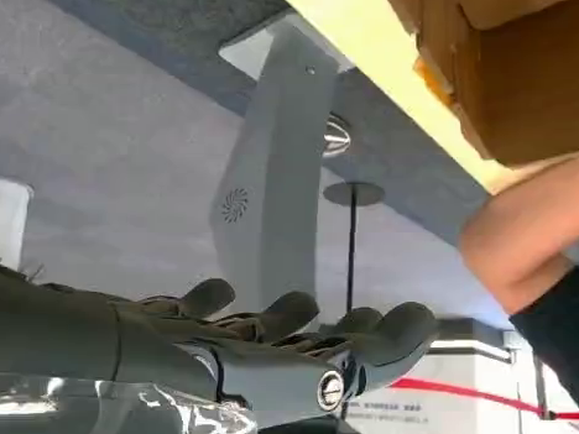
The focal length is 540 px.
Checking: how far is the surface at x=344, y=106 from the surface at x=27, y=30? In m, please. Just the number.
1.04
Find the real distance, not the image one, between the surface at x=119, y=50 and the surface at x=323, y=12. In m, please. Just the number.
1.50
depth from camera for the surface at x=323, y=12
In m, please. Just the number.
0.32
